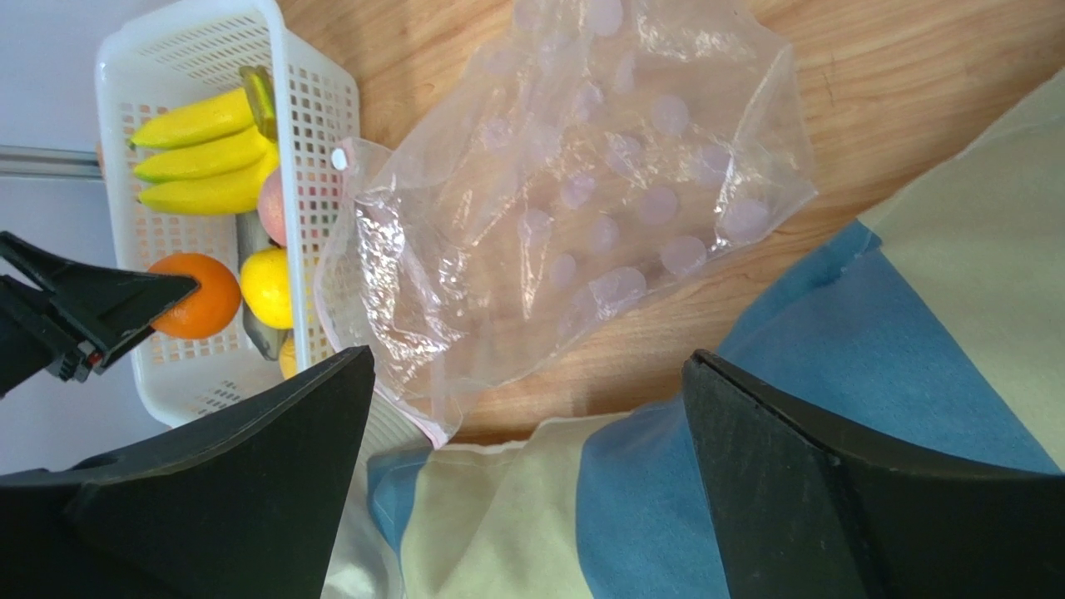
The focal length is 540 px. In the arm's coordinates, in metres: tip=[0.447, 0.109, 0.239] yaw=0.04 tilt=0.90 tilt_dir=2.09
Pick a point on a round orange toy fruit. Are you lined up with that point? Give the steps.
Round orange toy fruit: pixel (194, 321)
Going straight down, the gripper lands at: (703, 289)
Error right in the image: about -0.383 m
Error up in the image: about -0.033 m
Image right, in the arm's axes = (cos(yaw), sin(yaw)) = (cos(0.04), sin(0.04)) = (0.999, 0.040)
Image up, in the arm's axes = (-sin(yaw), cos(yaw)) = (-0.040, 0.999)
Move = error right * image right + error up * image up = -0.383 * (0.999, 0.040) + (-0.033) * (-0.040, 0.999) = (-0.381, -0.048) m
Goal = tip + move = (0.447, 0.109) + (-0.381, -0.048) = (0.066, 0.061) m
Distance to move = sqrt((-0.381)^2 + (-0.048)^2) = 0.384 m
Lined up (within 0.02 m)? 0.384 >= 0.02, so no
